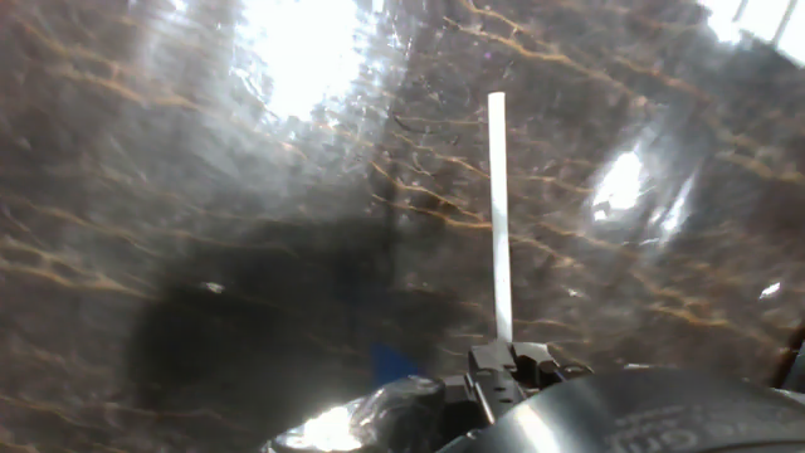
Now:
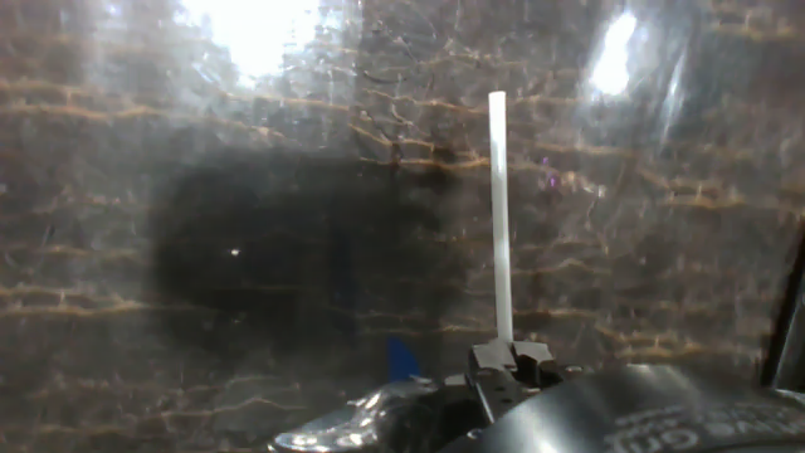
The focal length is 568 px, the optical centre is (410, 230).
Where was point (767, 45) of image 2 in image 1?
[773, 184]
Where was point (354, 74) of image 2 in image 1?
[385, 116]
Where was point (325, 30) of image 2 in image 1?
[369, 71]
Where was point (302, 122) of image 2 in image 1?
[326, 148]
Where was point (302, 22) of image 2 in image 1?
[349, 58]
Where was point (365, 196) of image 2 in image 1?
[368, 233]
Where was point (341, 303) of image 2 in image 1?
[318, 334]
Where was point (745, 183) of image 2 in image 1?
[732, 309]
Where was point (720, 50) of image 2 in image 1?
[728, 178]
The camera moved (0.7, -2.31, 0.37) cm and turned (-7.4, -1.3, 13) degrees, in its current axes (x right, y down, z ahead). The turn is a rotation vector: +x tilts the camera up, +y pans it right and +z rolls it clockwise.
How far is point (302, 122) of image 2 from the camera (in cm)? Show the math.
Match in image 1: (326, 148)
Lens distortion: small
Corrected for the turn = (326, 148) rotated by (7.4, 1.3, -13) degrees = (312, 93)
Parallax in y = 93 - 122 = -29 px
Pixels from centre = 93 - 230 = -137 px
Depth = (focal length * move down - pixels from centre * move ahead) / parallax = (568 * (-2.31) - (-137) * 0.37) / (-29) = (-1312.08 - (-50.69)) / (-29) = -1261.39 / (-29) = 43.5 cm
